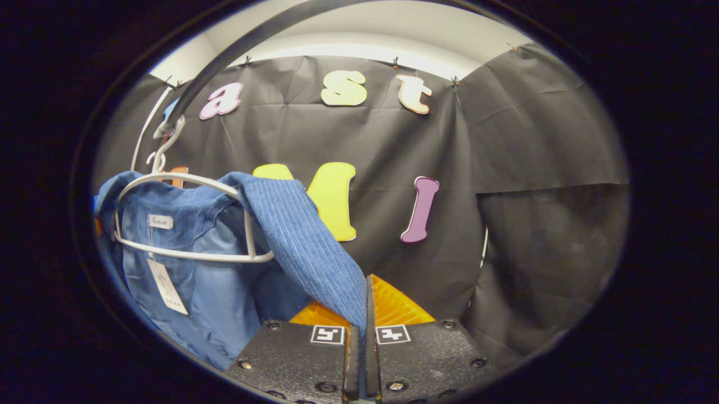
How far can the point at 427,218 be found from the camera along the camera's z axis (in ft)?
2.216

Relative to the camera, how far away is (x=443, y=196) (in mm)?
694

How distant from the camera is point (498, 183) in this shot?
588 millimetres

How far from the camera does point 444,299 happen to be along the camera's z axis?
69.6 centimetres

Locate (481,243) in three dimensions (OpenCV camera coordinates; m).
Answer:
(0.596, 0.206, 0.730)

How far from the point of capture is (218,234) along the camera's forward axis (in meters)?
0.130

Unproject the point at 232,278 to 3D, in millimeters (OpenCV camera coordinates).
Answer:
(-123, 78, 126)

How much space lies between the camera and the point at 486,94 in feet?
1.817

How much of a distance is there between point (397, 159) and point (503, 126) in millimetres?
528

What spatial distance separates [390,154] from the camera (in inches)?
25.32

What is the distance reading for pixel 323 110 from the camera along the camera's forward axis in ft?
1.920

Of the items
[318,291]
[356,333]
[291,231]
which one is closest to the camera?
[356,333]

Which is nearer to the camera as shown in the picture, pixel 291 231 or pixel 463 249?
pixel 291 231

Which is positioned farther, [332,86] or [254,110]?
[332,86]

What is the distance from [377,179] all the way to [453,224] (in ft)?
1.304

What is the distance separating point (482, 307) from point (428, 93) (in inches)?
49.69

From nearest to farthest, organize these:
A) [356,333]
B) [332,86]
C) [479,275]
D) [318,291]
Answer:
[356,333] < [318,291] < [332,86] < [479,275]

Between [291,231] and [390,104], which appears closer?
[291,231]

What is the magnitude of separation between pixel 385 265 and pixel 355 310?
59.2 cm

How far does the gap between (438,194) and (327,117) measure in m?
0.559

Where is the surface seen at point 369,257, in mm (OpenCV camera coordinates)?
(31, 207, 617)

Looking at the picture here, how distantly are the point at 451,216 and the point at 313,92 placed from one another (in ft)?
2.714

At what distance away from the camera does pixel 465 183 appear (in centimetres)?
72.0
